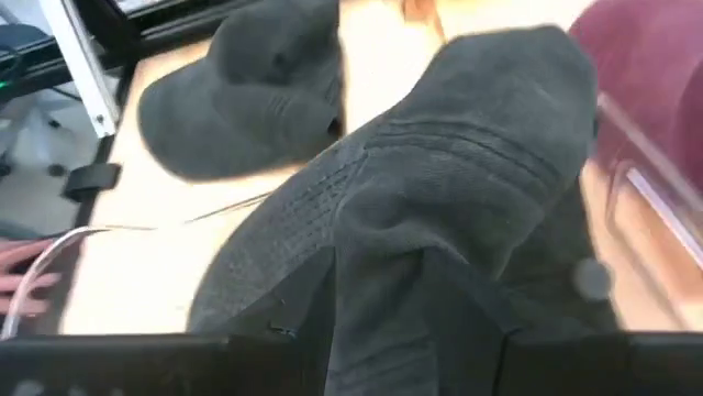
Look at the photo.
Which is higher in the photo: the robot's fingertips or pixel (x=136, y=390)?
The robot's fingertips.

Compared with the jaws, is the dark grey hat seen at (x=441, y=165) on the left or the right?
Right.

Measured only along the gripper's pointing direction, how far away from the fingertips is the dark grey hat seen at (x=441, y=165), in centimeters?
2.0 centimeters.

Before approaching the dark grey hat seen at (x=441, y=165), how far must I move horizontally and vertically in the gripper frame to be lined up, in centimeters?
Right: 2.1 centimeters, then up: 2.5 centimeters.

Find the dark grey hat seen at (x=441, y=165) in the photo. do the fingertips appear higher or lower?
Lower.

